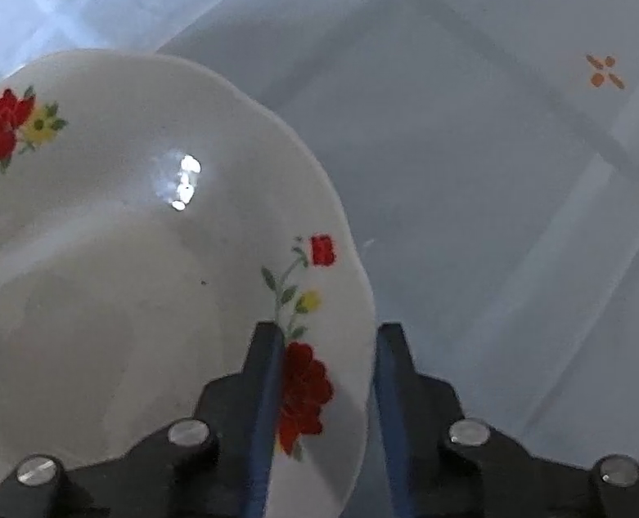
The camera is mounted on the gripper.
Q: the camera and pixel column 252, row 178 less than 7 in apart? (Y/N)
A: Y
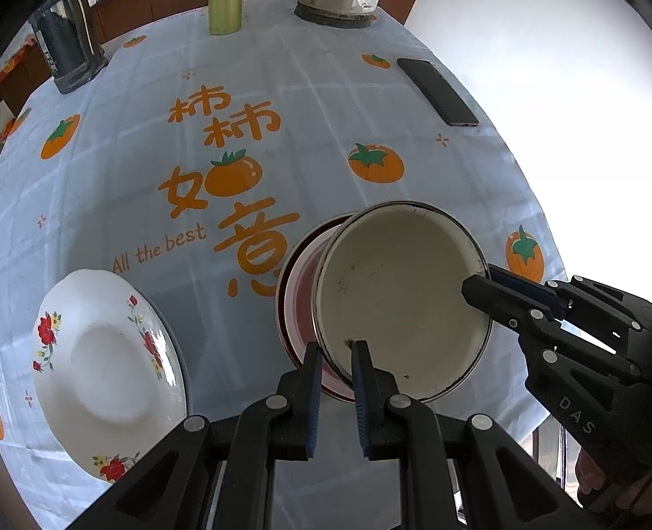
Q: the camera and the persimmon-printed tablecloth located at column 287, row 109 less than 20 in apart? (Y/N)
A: Y
